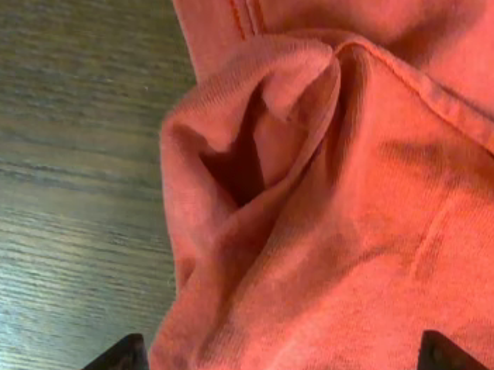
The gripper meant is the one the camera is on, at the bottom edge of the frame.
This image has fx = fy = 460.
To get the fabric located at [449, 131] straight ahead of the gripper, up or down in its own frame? up
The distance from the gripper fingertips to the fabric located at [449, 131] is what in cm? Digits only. 7.6
